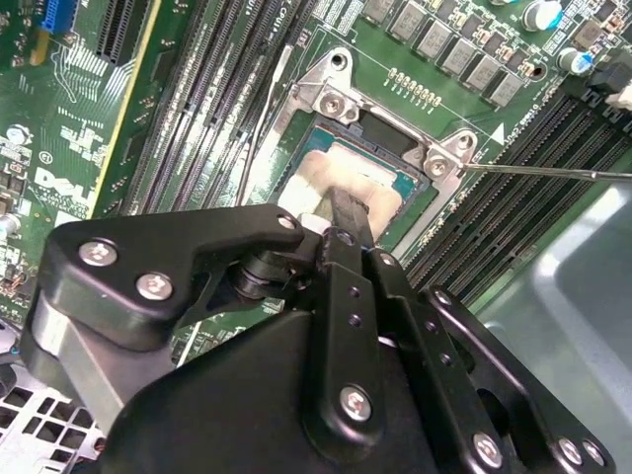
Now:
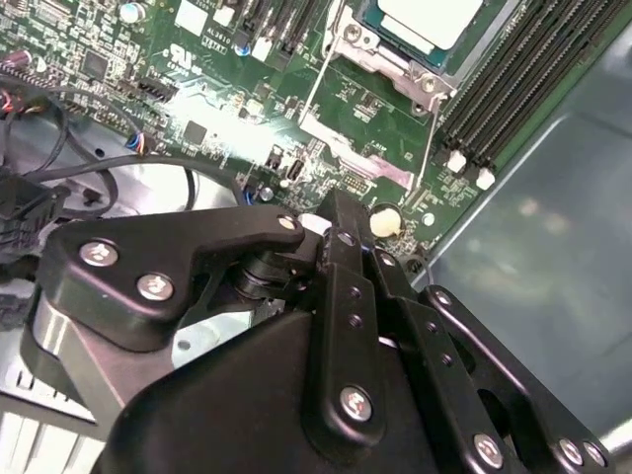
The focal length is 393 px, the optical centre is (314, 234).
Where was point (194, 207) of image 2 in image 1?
hidden
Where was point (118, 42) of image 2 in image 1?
out of view
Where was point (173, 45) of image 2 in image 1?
hidden
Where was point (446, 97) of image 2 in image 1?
hidden
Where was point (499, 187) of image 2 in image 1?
hidden
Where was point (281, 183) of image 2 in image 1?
hidden
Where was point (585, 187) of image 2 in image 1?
hidden
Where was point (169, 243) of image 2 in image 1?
on the gripper
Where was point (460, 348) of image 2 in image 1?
on the gripper
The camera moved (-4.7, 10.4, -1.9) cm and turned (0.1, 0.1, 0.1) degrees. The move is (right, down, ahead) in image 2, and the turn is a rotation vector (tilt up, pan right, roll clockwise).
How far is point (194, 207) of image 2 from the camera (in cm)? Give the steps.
Same point in image 1: hidden, so can't triangulate
Depth ≈ 26.1 cm
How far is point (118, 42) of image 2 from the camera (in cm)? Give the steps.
Same point in image 1: out of view, so can't triangulate
Depth ≈ 19.7 cm
